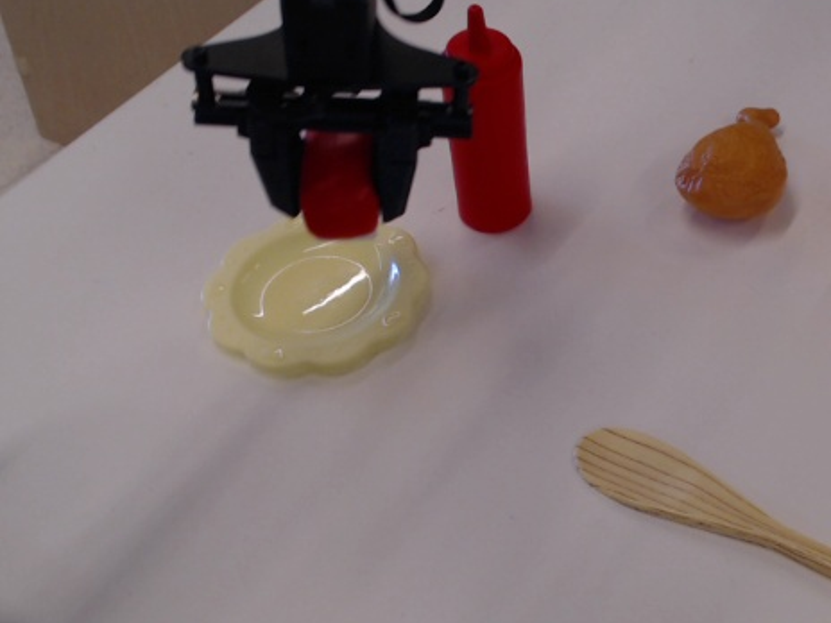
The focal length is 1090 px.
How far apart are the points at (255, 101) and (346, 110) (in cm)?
3.3
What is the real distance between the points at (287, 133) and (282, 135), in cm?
0.4
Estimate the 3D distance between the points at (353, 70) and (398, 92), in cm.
1.8
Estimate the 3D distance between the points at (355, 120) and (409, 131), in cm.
2.3
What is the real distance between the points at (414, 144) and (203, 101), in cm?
7.8
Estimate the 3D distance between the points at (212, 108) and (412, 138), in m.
0.07
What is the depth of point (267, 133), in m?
0.40
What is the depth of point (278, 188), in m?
0.42
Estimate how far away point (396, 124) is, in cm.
39.8
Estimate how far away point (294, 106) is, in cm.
40.3
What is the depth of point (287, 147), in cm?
40.5
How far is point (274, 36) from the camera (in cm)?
39.9
